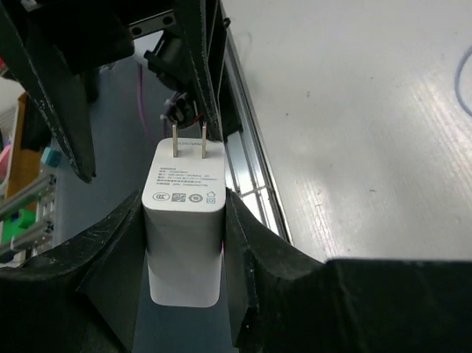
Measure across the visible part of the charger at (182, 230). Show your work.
True span ≈ 7.5 cm
Opposite edges: (181, 305), (185, 138)
Span in pixels = √((185 − 181)² + (305 − 138)²) = 167 px
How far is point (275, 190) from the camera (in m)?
0.474
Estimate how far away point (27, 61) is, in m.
0.155
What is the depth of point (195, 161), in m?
0.145
